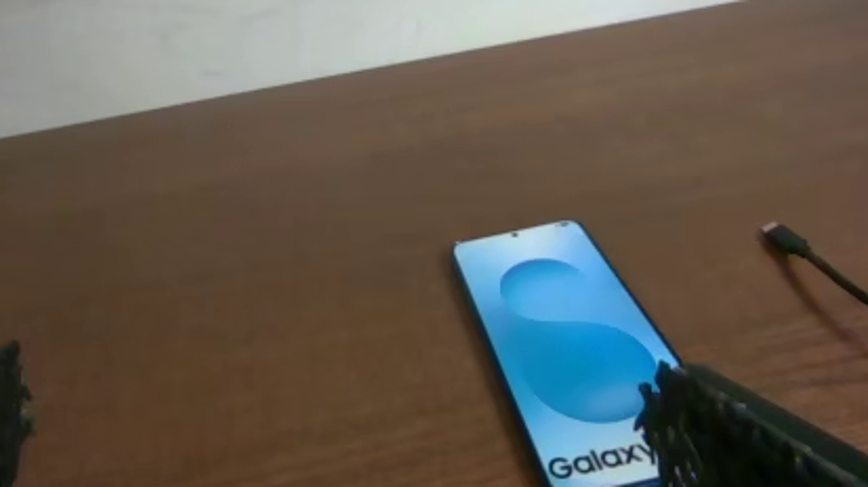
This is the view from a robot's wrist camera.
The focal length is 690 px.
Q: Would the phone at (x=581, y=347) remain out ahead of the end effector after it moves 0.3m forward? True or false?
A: false
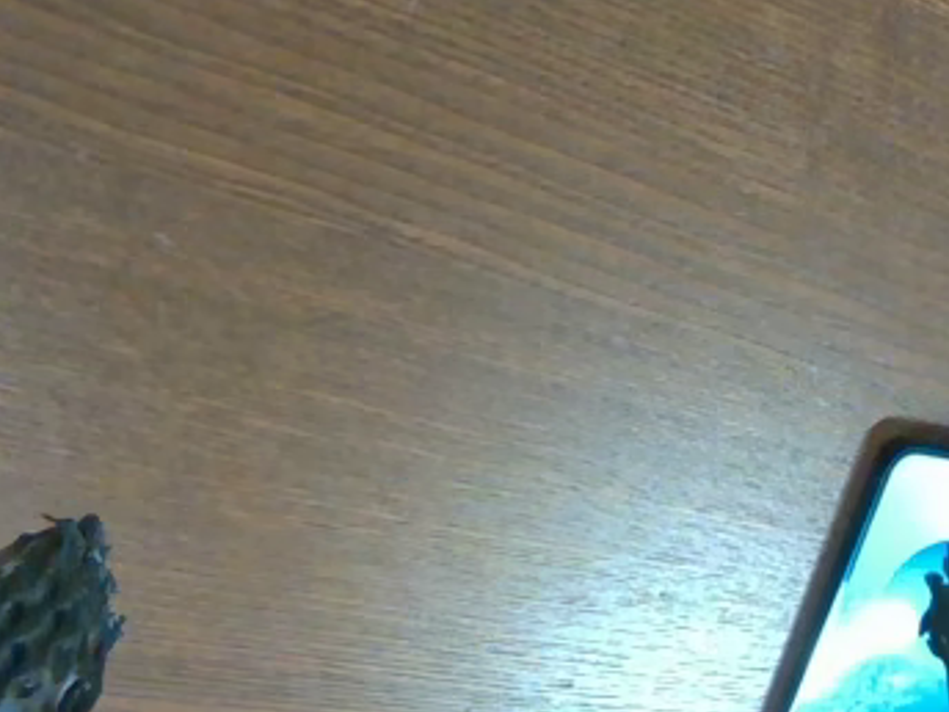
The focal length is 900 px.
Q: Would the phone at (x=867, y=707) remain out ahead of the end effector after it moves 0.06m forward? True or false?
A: true
